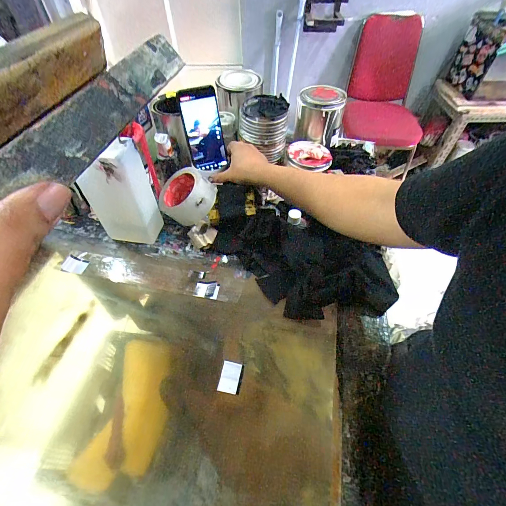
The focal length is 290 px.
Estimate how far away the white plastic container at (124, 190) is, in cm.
50.3
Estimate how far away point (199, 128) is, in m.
0.579
